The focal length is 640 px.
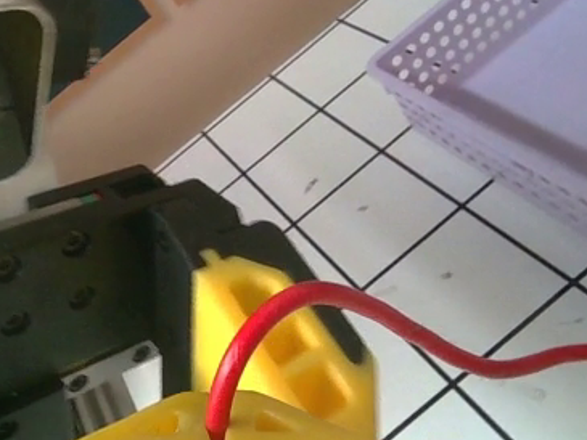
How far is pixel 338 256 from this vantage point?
0.52m

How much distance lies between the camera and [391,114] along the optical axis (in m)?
0.59

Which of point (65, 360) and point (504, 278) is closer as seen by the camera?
point (65, 360)

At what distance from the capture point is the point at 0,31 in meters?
0.09

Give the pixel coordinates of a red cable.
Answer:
(420, 338)

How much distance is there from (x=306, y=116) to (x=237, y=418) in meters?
0.58

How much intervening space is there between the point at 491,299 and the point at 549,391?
0.07 meters

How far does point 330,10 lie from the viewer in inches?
31.15

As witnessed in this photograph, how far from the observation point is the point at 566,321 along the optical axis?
0.41 metres

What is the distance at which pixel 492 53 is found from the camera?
22.52 inches

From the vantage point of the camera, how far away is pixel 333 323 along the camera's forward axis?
0.14 m

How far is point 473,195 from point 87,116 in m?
0.43

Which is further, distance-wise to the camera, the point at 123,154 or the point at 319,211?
the point at 123,154

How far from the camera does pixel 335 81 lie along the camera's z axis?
66.0cm

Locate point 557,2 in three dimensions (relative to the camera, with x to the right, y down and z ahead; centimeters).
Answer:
(22.7, -19.0, 57.8)

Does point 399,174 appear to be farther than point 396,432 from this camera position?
Yes

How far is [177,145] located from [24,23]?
633 mm

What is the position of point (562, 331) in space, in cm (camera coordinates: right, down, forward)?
(16.1, 6.8, 41.3)
